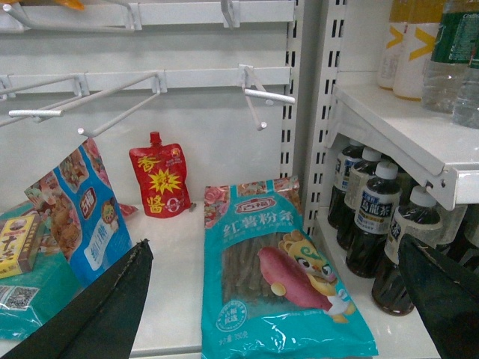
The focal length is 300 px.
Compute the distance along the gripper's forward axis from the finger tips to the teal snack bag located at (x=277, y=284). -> 197 millimetres.
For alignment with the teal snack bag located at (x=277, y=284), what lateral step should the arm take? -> 34 millimetres to the right.
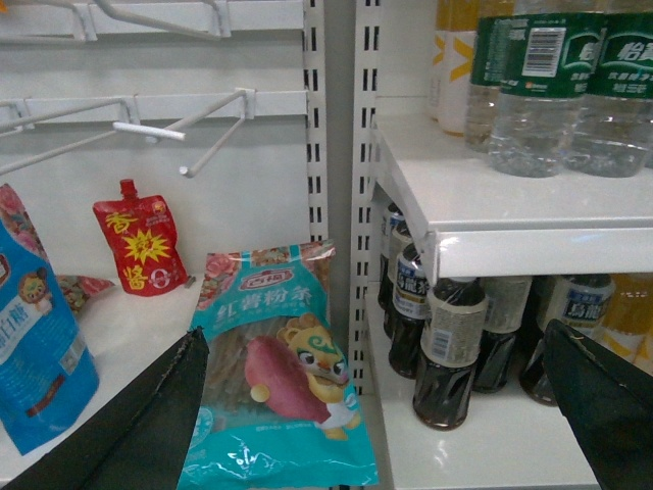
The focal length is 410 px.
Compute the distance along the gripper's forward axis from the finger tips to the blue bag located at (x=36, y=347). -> 215 millimetres.
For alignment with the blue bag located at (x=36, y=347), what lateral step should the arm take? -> 291 millimetres to the left.
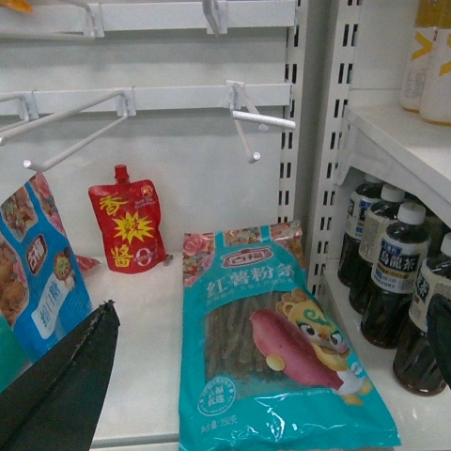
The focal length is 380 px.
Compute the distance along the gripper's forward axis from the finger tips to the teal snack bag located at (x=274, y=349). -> 208 millimetres.
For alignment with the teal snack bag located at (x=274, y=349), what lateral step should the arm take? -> 35 millimetres to the right.
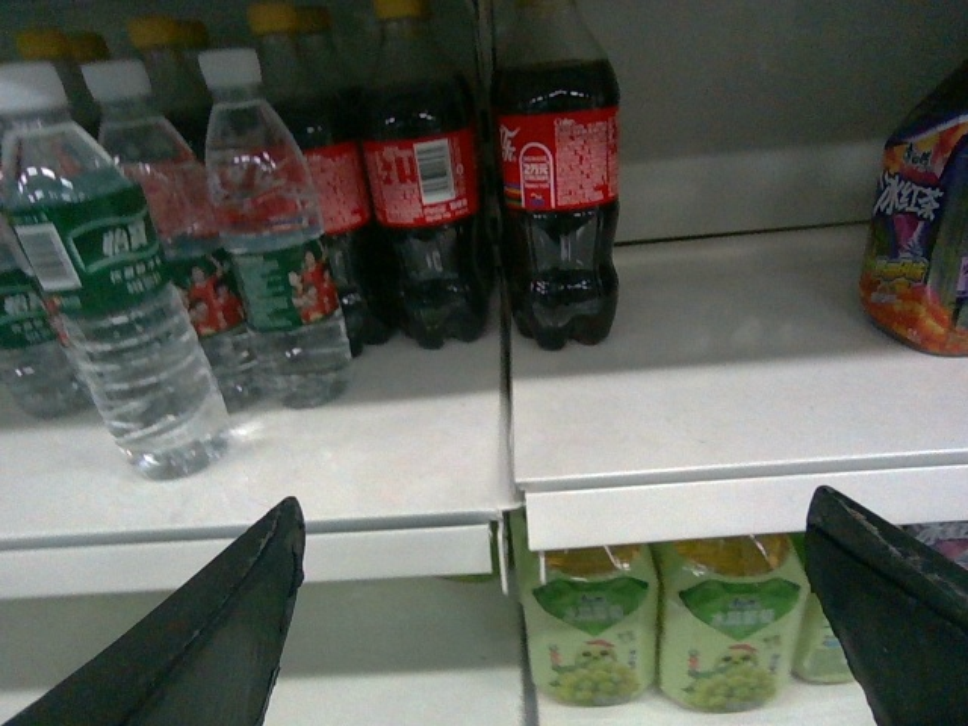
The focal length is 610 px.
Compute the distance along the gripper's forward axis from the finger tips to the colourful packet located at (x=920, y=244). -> 286 millimetres.
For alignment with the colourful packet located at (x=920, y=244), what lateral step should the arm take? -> 246 millimetres to the right.
